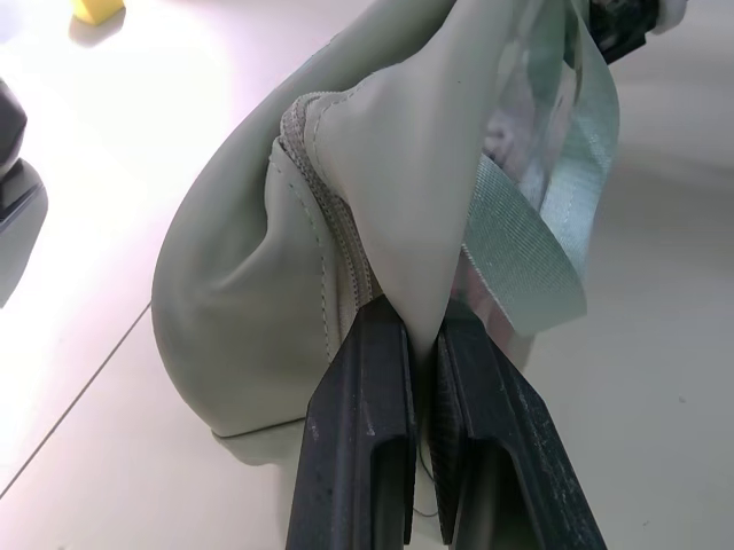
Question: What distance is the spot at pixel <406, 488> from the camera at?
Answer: About 6.3cm.

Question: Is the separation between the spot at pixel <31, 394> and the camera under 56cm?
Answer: yes

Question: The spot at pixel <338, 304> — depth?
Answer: The spot at pixel <338, 304> sits about 10.0cm away.

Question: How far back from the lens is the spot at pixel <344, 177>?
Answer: It's roughly 8.4cm from the lens.

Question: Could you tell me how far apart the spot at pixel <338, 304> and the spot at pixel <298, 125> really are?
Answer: Around 3.8cm, point to point.

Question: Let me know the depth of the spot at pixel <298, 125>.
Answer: The spot at pixel <298, 125> sits about 9.1cm away.

